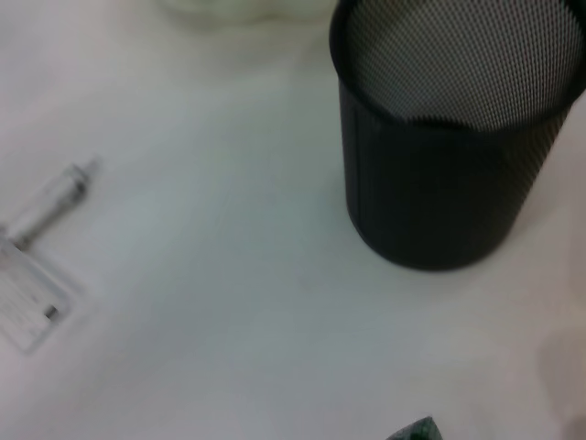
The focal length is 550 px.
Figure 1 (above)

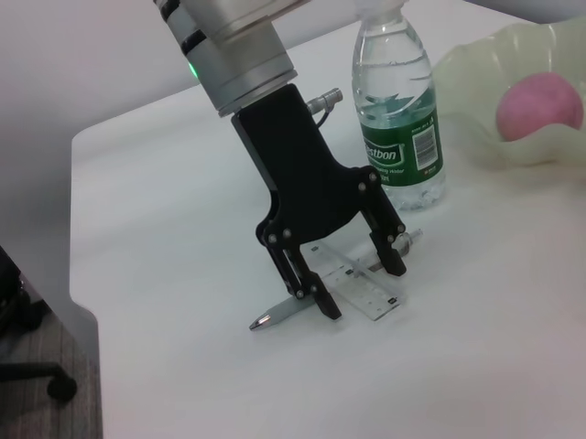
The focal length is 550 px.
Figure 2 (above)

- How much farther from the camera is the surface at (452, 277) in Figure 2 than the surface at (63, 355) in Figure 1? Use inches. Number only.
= 5.3
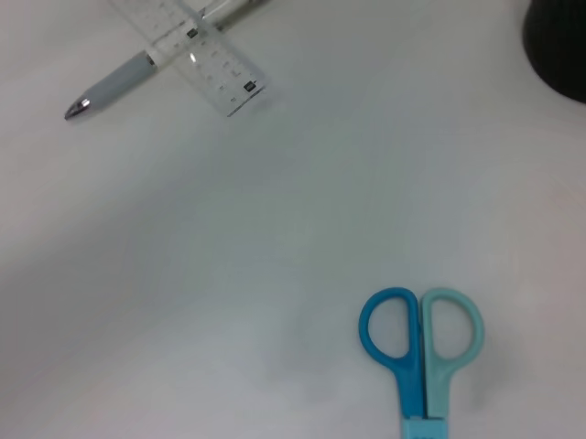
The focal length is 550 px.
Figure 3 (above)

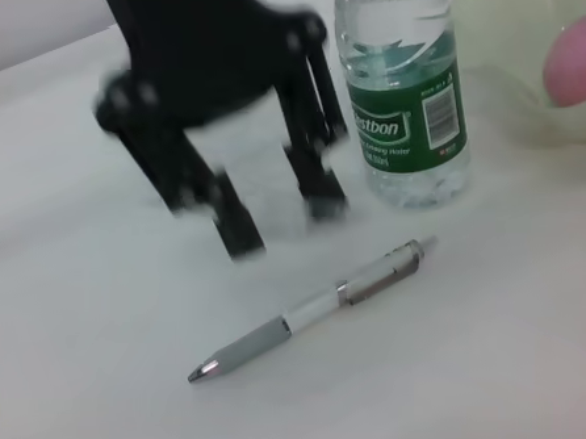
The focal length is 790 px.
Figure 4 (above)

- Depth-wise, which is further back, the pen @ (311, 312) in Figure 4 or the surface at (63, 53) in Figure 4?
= surface at (63, 53) in Figure 4
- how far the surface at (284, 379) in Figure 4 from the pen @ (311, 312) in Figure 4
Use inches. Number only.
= 1.5
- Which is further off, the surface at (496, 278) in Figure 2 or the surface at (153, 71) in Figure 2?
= surface at (153, 71) in Figure 2
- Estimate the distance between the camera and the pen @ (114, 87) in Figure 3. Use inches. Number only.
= 11.6
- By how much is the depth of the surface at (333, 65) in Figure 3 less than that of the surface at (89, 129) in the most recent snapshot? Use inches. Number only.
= 13.9
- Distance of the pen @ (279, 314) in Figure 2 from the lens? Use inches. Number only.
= 15.5
